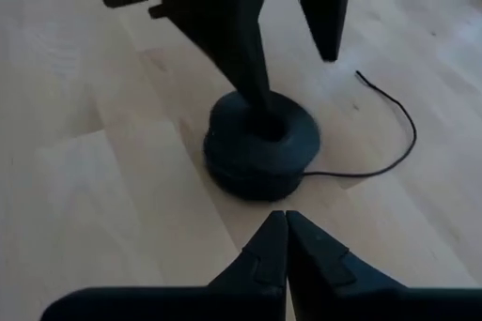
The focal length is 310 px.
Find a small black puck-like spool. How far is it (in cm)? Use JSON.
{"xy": [260, 145], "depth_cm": 17.9}
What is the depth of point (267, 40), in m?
0.28
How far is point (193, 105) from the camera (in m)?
0.23
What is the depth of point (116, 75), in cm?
22.9
